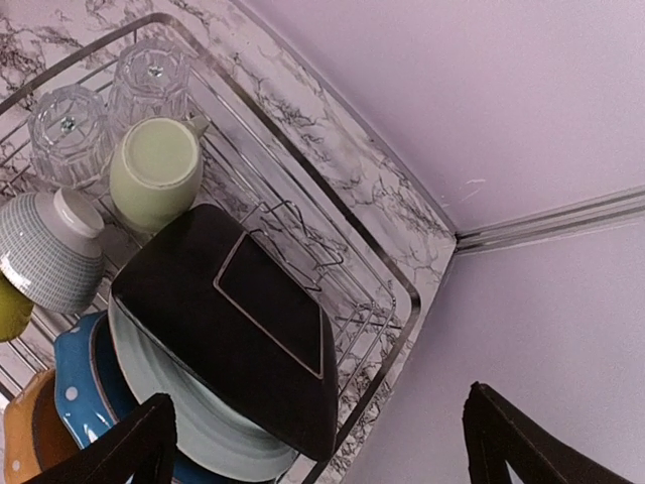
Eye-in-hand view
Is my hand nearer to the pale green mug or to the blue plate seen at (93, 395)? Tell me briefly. The blue plate is closer.
